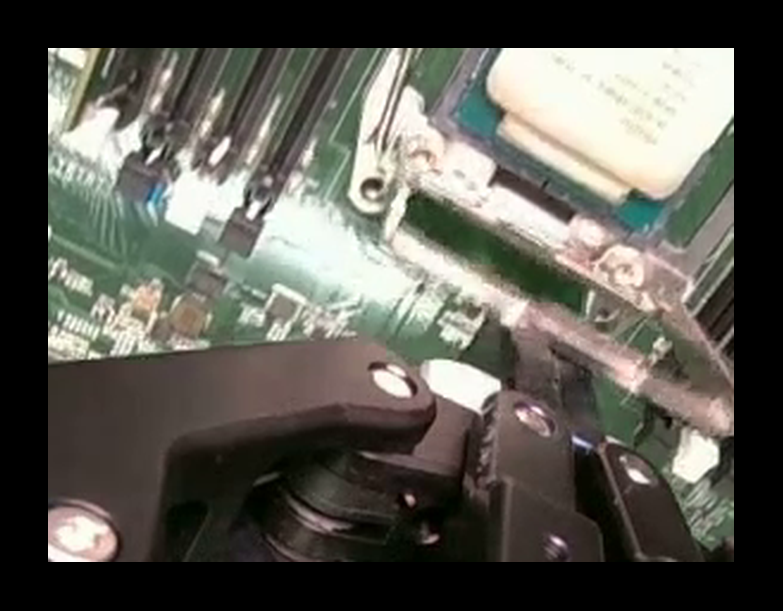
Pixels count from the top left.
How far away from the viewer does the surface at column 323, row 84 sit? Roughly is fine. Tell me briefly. Close to 18 centimeters.
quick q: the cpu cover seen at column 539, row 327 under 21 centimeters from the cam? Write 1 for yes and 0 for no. 1
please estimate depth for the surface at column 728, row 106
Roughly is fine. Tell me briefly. Roughly 17 centimeters.
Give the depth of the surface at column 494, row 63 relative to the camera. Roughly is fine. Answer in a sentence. That's 17 centimeters.
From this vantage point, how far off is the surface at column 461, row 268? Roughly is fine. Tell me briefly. Maybe 20 centimeters.
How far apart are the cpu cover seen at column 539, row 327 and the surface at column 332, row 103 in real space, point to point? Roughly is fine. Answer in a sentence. My estimate is 6 centimeters.
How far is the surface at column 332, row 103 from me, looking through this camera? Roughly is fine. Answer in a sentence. It's roughly 19 centimeters from the lens.
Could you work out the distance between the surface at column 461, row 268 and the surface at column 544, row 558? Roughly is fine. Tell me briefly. ~11 centimeters
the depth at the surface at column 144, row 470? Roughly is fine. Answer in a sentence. It's 8 centimeters away.
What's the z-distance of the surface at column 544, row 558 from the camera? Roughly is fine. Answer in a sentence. It's roughly 9 centimeters from the lens.
